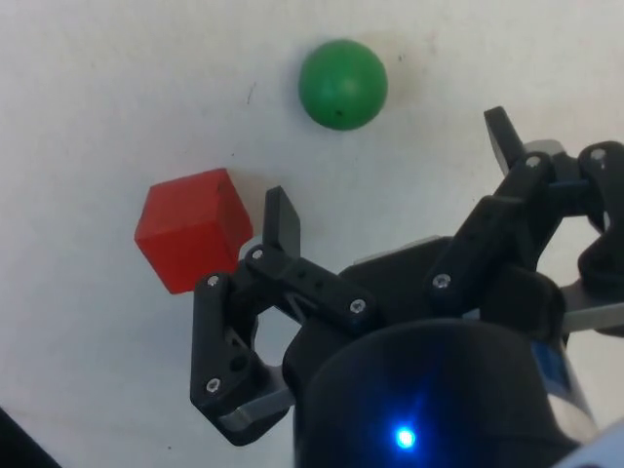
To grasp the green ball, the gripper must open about 43 mm.
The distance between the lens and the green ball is 279 mm.
